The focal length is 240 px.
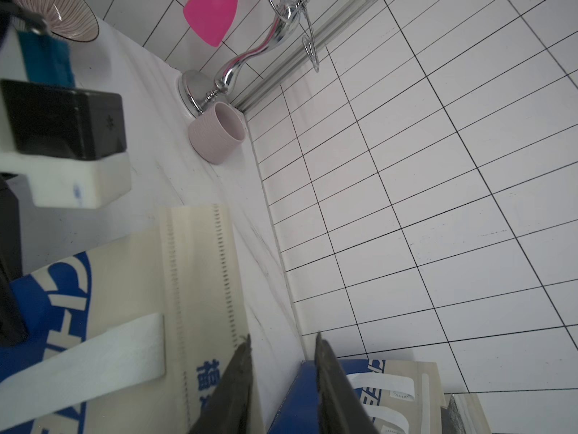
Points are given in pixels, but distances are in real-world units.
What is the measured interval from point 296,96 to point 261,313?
0.558 metres

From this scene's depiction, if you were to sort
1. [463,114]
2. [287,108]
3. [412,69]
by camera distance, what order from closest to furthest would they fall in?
1. [463,114]
2. [412,69]
3. [287,108]

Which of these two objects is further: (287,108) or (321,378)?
(287,108)

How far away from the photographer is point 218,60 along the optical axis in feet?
2.133

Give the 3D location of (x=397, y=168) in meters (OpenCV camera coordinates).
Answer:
(0.236, -0.099, 0.537)

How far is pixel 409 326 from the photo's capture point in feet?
1.618

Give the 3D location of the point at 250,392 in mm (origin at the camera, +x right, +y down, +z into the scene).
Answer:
(-14, 59, 87)

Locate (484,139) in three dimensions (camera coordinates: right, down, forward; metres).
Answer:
(0.364, -0.135, 0.460)

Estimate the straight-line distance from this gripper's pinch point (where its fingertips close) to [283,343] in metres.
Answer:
0.478

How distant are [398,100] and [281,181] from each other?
1.112 ft

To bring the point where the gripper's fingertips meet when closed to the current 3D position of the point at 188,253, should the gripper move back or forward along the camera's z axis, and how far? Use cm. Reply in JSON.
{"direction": "forward", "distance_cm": 2.1}

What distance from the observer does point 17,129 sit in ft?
0.309

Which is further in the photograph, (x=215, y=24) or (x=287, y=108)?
(x=287, y=108)

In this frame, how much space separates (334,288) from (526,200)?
38.4 centimetres

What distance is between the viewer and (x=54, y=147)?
0.315 ft

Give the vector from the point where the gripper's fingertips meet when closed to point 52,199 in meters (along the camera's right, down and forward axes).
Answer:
(-0.101, -0.058, 0.008)

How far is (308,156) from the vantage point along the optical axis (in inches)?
25.96

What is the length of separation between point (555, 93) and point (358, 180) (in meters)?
0.343

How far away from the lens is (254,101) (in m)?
0.778

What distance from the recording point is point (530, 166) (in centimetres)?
42.2

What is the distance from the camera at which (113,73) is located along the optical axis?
1.403ft

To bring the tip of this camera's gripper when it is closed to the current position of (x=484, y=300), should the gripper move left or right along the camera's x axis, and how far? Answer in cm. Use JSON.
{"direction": "right", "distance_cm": 34.6}

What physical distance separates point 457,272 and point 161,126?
624 millimetres

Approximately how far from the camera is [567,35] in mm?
417

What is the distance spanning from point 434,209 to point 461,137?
0.455 feet

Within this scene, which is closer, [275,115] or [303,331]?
[303,331]

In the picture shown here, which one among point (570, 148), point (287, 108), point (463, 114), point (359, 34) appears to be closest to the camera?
point (570, 148)
